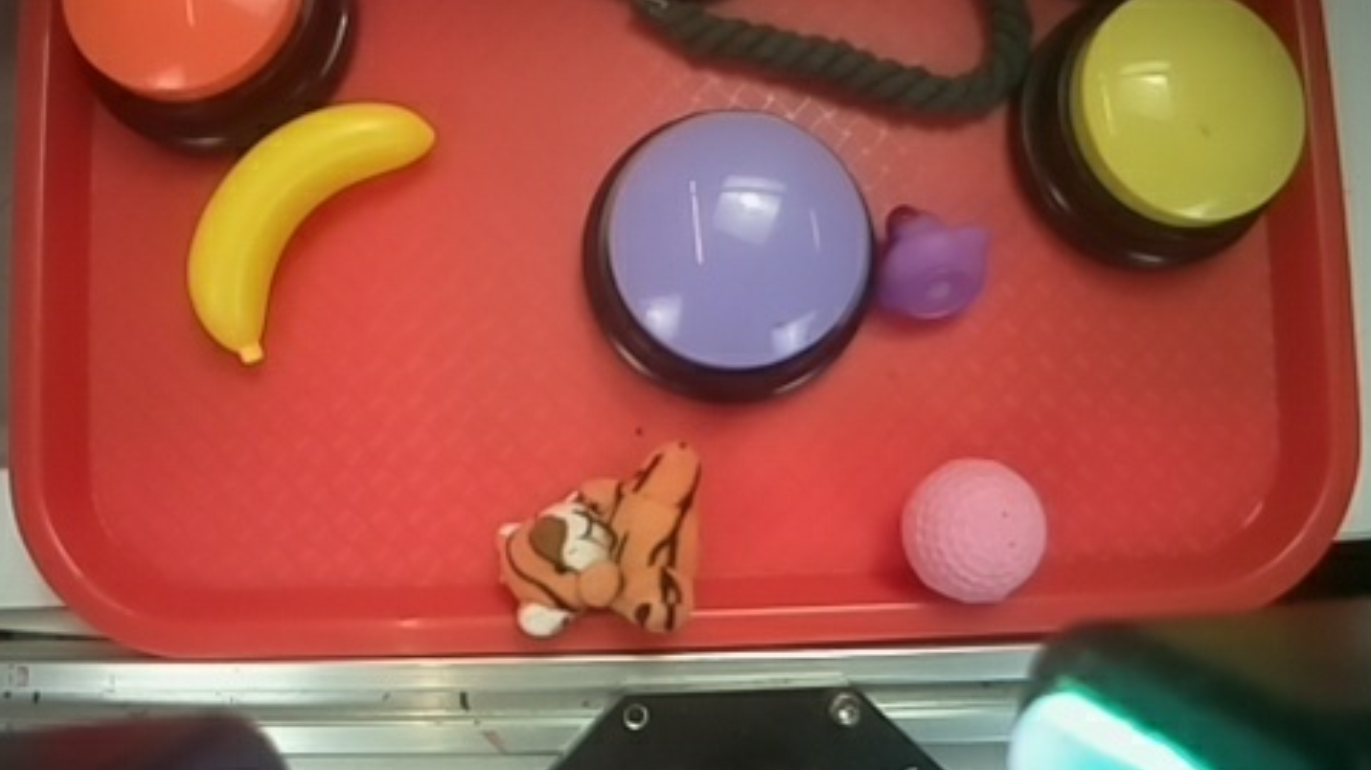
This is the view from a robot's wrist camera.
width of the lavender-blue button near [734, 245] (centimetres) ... 8.4
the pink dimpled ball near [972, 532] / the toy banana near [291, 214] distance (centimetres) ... 22.4
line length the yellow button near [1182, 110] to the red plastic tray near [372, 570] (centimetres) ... 27.9
